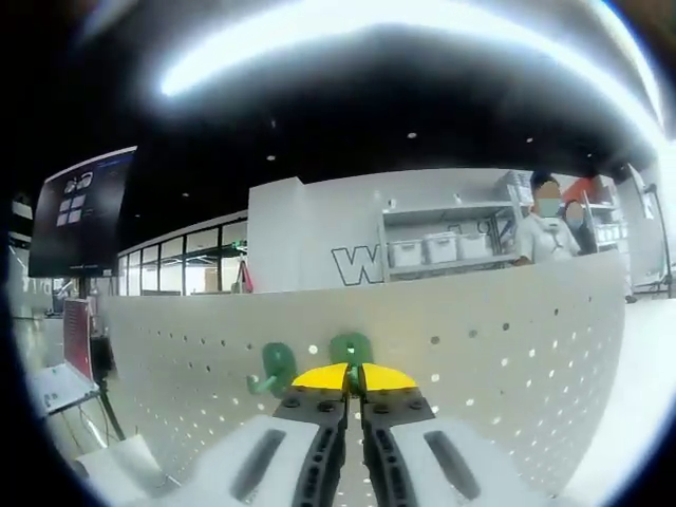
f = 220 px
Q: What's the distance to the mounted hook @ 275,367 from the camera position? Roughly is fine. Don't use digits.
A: thirteen centimetres
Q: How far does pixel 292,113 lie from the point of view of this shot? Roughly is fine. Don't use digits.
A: one hundred seventy-six centimetres
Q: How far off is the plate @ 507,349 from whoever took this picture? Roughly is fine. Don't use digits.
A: eleven centimetres
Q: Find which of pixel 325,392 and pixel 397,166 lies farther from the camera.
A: pixel 397,166
